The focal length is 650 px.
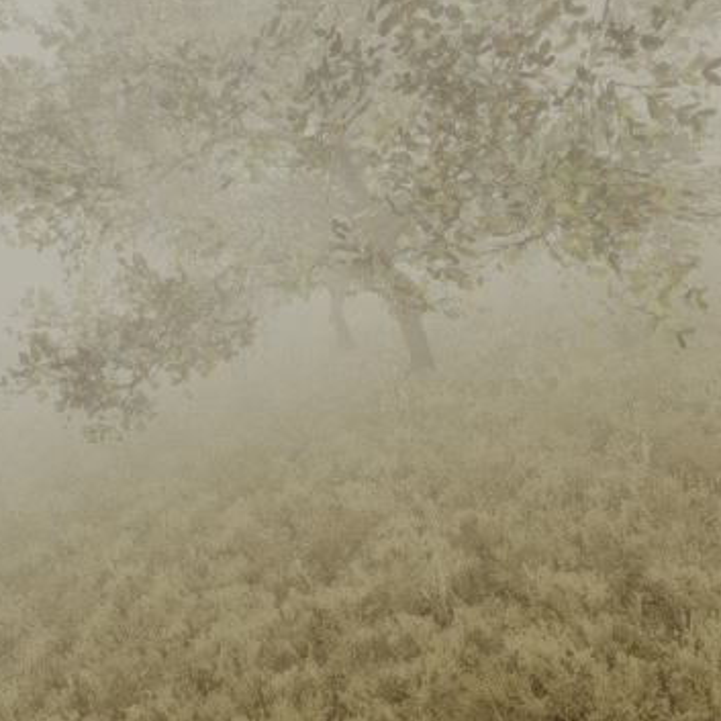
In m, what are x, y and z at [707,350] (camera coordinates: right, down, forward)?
(4.71, -0.19, 10.14)

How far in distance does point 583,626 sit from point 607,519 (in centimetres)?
126

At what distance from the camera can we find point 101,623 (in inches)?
239

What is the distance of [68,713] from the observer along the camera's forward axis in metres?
5.16

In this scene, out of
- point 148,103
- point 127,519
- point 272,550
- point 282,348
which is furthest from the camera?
point 282,348

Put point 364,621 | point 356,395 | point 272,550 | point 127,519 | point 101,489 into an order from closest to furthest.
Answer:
point 364,621 < point 272,550 < point 127,519 < point 101,489 < point 356,395

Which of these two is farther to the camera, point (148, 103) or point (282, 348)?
point (282, 348)

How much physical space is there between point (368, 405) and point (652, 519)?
5382 mm

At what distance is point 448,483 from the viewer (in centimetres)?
815

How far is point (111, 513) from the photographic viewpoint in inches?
410

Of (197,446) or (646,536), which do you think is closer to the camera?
(646,536)

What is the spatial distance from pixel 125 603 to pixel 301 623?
229 cm

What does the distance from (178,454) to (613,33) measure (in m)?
10.1

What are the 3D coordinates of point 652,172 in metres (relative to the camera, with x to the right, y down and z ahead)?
(4.18, -2.81, 10.37)

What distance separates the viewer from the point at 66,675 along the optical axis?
6.00 m

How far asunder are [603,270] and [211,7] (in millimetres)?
9505

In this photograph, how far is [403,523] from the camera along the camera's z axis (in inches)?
276

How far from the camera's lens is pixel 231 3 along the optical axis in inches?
470

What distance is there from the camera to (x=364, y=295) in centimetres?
3243

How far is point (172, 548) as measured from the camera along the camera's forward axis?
722 cm

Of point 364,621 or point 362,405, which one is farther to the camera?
point 362,405

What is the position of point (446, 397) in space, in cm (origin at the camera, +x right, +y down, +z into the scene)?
(122, 53, 1049)

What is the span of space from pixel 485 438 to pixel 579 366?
2171 millimetres
